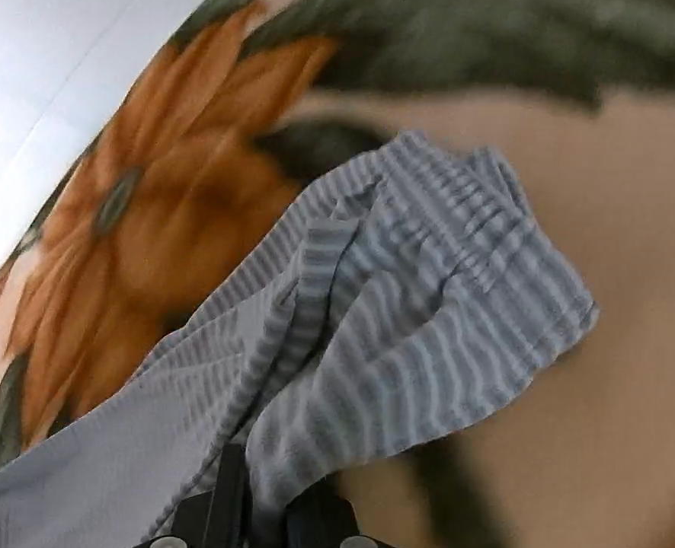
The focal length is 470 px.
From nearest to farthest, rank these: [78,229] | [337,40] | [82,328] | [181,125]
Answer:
[337,40]
[82,328]
[181,125]
[78,229]

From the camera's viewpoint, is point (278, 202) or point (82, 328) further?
point (82, 328)

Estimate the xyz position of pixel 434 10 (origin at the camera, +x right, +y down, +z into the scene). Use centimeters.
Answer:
(6.9, -17.4, 27.0)

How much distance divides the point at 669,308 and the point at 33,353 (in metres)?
0.514

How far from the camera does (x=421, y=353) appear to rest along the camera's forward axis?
119 mm

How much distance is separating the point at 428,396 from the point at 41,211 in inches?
28.24

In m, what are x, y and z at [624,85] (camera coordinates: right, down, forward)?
(0.143, -0.096, 0.187)

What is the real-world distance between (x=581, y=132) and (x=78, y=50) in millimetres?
657

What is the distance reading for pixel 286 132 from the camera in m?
0.291

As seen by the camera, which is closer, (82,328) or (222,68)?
(82,328)

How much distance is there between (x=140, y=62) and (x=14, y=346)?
0.453 meters

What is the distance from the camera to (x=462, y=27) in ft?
0.829

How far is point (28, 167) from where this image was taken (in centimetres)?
61.3

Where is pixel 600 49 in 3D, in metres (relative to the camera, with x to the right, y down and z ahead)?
(0.142, -0.122, 0.200)

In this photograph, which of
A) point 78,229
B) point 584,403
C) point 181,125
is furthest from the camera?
point 78,229

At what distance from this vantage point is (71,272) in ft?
1.356

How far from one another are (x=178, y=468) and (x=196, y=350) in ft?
0.147

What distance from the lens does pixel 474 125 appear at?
222mm

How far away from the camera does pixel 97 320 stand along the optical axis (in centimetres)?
33.8

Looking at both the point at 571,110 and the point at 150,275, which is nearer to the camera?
the point at 571,110

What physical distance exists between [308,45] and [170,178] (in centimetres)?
15.1

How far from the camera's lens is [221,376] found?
0.517 ft

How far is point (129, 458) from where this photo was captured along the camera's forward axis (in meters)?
0.160
